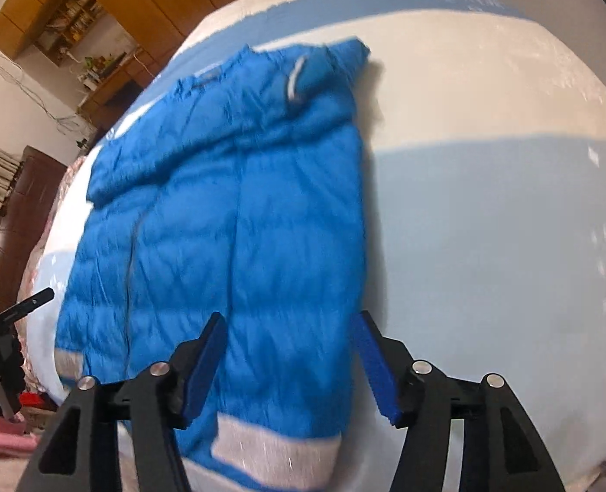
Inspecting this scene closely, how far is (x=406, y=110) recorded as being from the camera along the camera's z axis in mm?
235

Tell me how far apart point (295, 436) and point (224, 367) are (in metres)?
0.074

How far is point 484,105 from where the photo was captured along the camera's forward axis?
0.670 feet

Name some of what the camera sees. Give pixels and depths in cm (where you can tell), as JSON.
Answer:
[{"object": "jacket", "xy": [225, 221], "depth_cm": 22.4}, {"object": "white-trimmed cuff", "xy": [299, 78], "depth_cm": 24.3}, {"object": "brown headboard", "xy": [16, 212]}]

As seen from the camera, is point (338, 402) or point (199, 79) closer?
point (338, 402)

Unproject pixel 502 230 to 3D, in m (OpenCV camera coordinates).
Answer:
(0.155, -0.012, 0.163)

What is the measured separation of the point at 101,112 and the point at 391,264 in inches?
123.56

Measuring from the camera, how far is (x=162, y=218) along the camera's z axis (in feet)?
0.832

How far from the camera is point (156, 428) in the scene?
4.6cm

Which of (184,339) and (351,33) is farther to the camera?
(351,33)

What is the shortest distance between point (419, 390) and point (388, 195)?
0.171 m

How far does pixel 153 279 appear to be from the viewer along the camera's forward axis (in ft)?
0.755

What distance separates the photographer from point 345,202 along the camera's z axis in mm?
199

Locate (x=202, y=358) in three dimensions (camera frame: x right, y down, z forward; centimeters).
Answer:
(-3.4, 3.9, 8.2)

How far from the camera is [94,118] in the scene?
196.0 centimetres

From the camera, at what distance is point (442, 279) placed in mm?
171

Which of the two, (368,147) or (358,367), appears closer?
(358,367)

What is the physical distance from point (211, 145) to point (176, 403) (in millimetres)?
272
